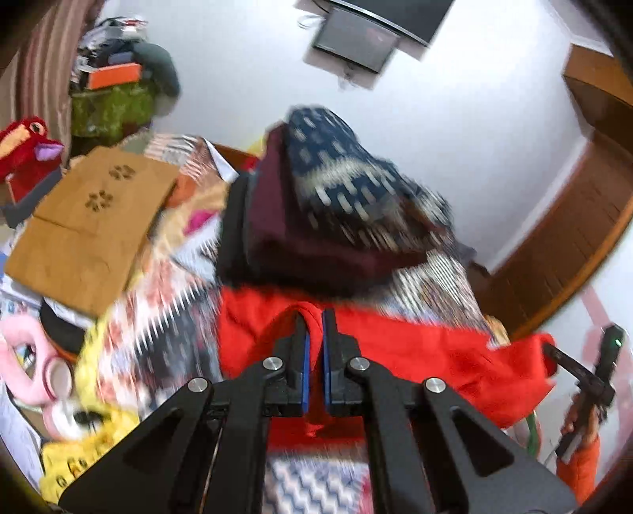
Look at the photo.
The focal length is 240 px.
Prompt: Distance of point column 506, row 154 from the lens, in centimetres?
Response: Estimated at 125.5cm.

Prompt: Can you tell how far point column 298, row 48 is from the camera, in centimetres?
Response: 94.1cm or so.

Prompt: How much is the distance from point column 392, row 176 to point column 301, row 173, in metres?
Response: Just about 0.093m.

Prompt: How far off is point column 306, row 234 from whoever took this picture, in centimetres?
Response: Estimated at 23.3cm.

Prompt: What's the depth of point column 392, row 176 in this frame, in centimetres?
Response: 23.3cm, roughly.

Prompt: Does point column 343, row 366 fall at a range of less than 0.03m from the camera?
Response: no

